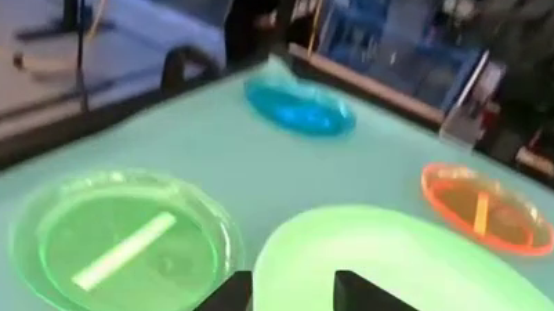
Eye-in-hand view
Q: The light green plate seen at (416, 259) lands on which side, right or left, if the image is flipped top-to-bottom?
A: right
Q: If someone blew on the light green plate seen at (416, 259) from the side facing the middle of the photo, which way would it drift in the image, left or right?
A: right
